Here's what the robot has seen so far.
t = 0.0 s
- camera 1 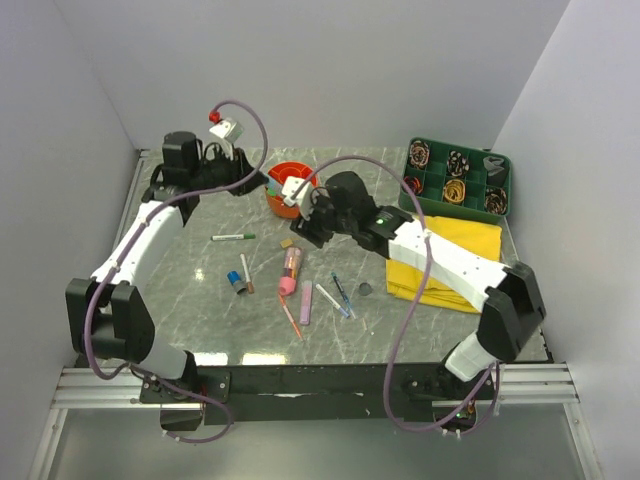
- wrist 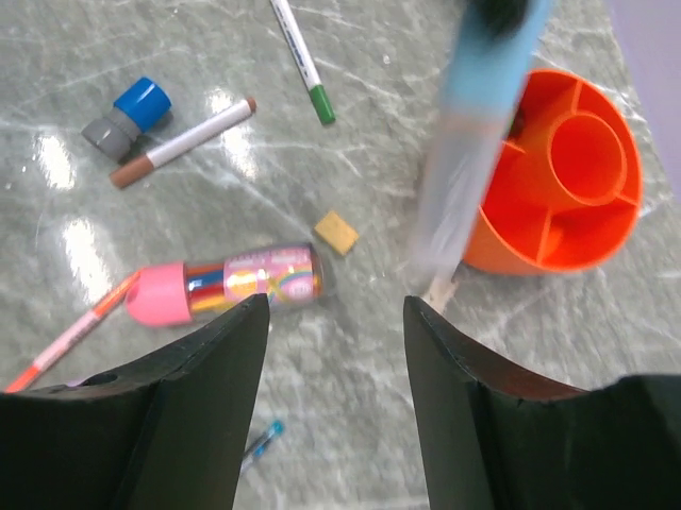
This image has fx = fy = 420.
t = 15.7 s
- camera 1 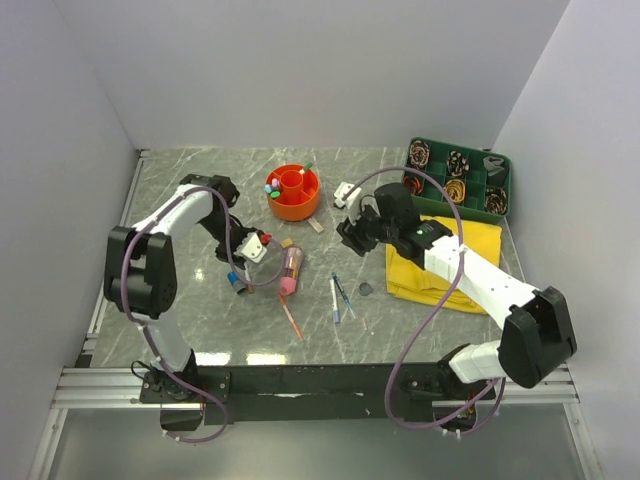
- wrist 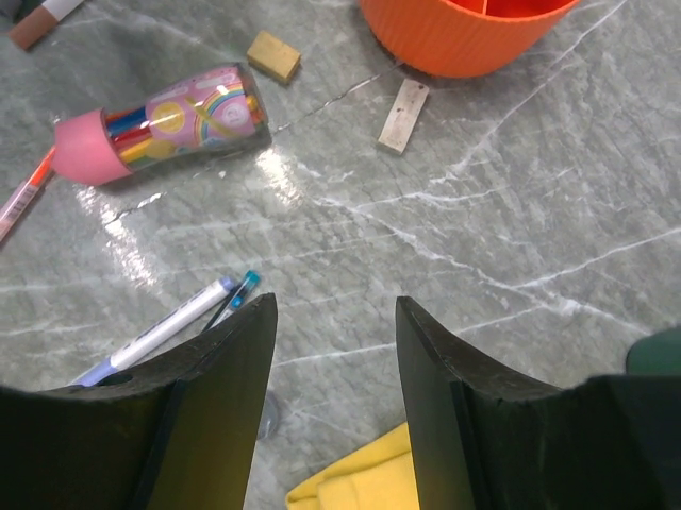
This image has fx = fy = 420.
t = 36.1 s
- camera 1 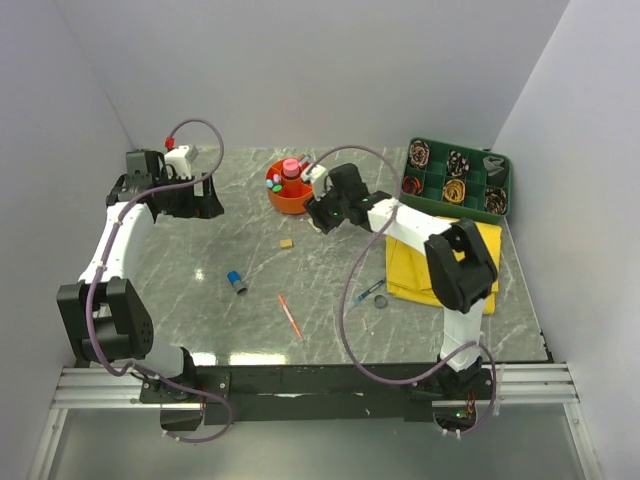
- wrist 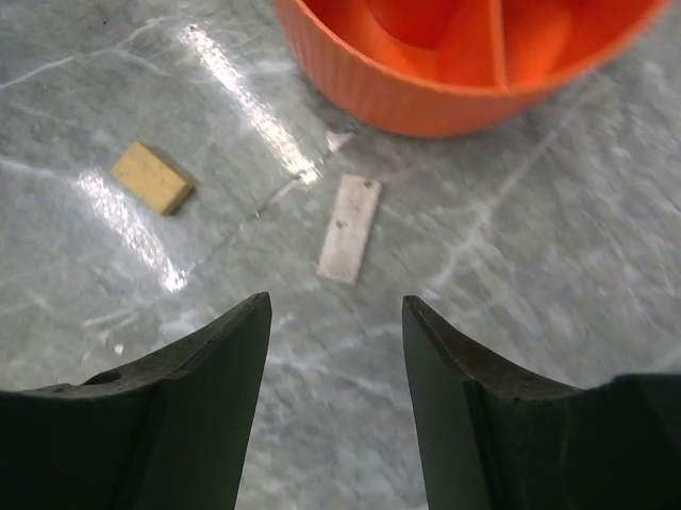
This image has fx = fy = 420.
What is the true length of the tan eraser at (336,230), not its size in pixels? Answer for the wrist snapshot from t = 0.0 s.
32mm
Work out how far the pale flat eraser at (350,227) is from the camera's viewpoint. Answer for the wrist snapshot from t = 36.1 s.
213mm
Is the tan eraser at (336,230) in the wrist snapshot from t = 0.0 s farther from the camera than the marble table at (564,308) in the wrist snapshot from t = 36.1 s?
Yes
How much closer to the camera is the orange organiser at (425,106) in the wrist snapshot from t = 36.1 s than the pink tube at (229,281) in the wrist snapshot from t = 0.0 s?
138mm
